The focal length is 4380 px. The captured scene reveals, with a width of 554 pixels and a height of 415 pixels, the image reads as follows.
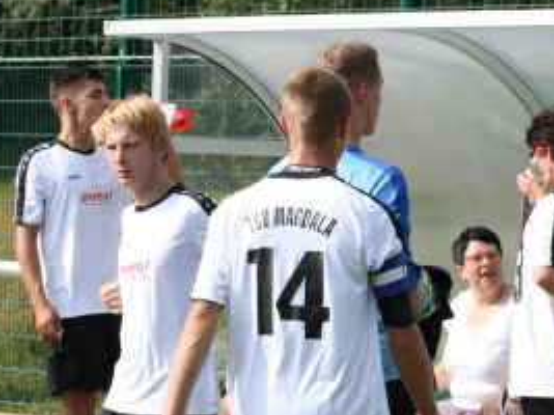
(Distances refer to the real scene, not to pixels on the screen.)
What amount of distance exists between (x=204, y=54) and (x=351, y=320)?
951 centimetres

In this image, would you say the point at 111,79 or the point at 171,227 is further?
the point at 111,79

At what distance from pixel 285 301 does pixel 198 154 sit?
33.2 feet

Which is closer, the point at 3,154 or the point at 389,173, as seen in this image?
the point at 389,173

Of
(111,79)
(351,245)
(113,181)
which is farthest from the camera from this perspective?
(111,79)

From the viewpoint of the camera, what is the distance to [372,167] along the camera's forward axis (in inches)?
469

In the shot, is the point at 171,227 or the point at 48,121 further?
the point at 48,121

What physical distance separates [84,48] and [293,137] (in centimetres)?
2258

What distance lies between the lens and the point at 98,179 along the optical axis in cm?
1600

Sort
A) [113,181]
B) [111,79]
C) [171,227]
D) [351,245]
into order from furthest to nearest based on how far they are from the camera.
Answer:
[111,79] > [113,181] > [171,227] > [351,245]

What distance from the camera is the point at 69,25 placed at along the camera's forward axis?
101ft

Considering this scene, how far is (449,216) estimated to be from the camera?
828 inches

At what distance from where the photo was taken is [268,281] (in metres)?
10.3

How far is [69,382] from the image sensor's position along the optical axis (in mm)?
15902

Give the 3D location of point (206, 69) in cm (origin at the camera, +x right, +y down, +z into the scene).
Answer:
(-33, -64, 2029)

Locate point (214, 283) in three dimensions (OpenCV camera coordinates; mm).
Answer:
(-149, 181, 10446)

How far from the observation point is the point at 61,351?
16.0 m

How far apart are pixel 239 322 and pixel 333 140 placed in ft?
1.62

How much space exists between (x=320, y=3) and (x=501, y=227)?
11.0m

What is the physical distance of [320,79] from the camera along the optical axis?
10503mm

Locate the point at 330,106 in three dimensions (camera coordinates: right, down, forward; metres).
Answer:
(0.13, -0.24, 10.48)

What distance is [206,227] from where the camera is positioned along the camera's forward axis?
40.6 feet

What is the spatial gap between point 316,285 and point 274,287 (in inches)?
4.6
